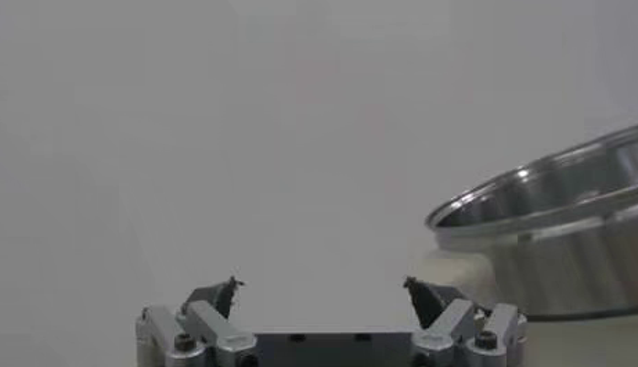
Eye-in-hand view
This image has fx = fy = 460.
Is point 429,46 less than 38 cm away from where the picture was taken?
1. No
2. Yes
1. No

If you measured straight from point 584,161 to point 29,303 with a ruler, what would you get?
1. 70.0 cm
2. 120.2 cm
1. 70.0 cm

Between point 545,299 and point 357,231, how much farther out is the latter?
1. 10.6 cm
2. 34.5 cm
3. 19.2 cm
2. 34.5 cm

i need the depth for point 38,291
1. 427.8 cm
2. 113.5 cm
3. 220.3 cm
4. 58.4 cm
4. 58.4 cm

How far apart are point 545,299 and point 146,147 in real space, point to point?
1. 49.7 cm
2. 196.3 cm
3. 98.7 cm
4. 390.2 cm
1. 49.7 cm

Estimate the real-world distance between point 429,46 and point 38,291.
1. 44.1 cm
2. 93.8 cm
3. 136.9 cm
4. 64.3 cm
4. 64.3 cm

